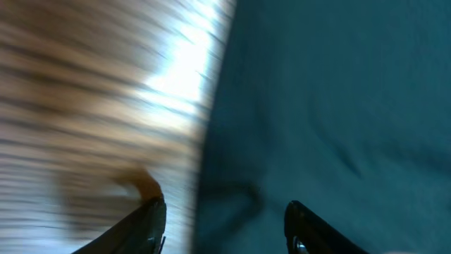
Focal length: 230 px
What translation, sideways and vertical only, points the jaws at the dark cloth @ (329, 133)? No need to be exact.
56mm right, 15mm up

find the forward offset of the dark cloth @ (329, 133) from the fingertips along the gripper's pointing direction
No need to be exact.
39mm

